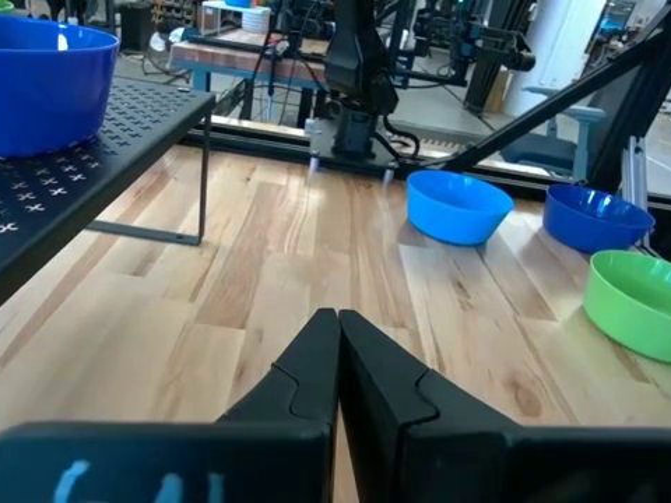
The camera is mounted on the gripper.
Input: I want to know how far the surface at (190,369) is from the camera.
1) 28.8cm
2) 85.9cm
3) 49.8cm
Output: 1
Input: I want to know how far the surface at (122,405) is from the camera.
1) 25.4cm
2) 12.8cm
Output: 1
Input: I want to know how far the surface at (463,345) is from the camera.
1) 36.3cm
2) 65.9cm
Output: 1
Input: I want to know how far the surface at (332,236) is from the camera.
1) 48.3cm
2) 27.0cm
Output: 1
